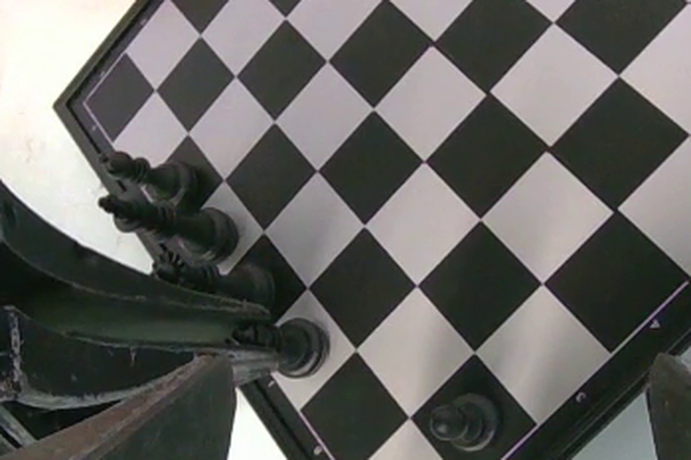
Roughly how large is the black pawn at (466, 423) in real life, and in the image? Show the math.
Physical size ≈ 2.5 cm
Edge pixels: (429, 423), (498, 423)
Apparent size = 498 - 429 = 69 px
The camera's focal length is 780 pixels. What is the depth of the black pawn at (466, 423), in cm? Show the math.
Distance = focal length · physical size / apparent size = 780 · 2.5 / 69 = 28.3 cm
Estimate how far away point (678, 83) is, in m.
0.27
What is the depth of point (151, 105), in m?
0.38
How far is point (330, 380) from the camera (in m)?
0.30
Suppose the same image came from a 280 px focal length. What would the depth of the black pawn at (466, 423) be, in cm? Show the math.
Distance = focal length · physical size / apparent size = 280 · 2.5 / 69 = 10.1 cm
